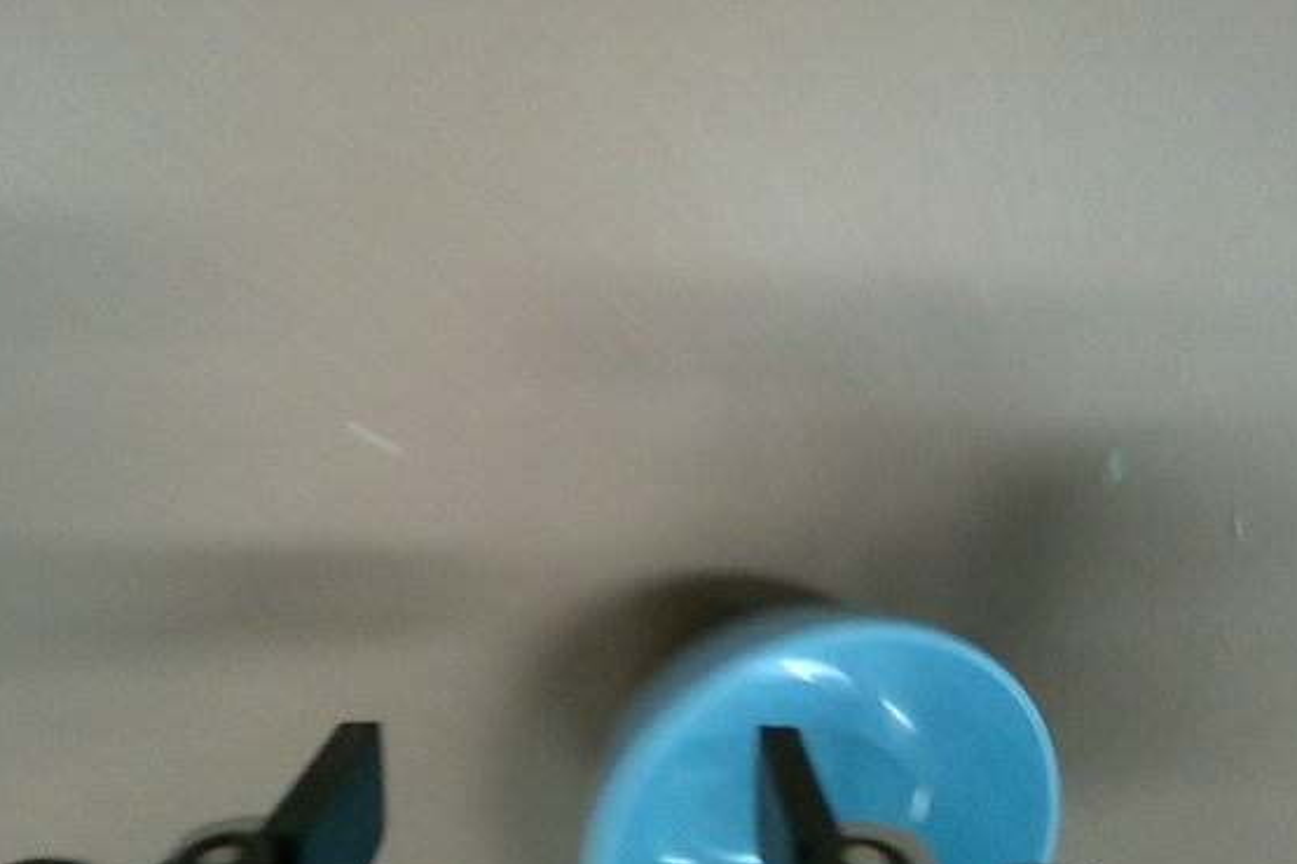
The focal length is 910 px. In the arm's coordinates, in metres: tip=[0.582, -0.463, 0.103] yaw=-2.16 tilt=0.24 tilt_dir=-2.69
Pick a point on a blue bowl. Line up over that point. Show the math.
Blue bowl: at (930, 745)
Where the gripper would land: (516, 607)
Gap right in the picture ≈ 0.115 m
Gap up in the picture ≈ -0.043 m
Picture right, in the arm's axes = (cos(yaw), sin(yaw)) = (cos(-2.16), sin(-2.16)) = (-0.556, -0.831)
Picture up, in the arm's axes = (-sin(yaw), cos(yaw)) = (0.831, -0.556)
Move = gap right × picture right + gap up × picture up = 0.115 × (-0.556, -0.831) + (-0.043) × (0.831, -0.556) = (-0.100, -0.072) m
Target = tip + move = (0.582, -0.463) + (-0.100, -0.072) = (0.482, -0.535) m
Distance to move = √((-0.100)² + (-0.072)²) = 0.123 m
Lined up to begin with (within 0.02 m)? 0.123 ≥ 0.02, so no
